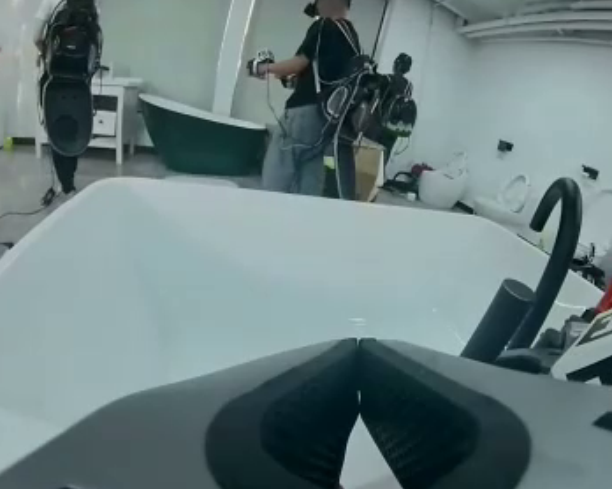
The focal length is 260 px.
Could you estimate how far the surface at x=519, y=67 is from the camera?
3.0 m
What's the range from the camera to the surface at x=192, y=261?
0.9 m
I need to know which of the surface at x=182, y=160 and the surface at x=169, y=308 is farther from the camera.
the surface at x=182, y=160
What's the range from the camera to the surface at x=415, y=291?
1.1 m
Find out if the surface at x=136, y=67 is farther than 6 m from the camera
no
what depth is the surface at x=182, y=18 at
3.0 m
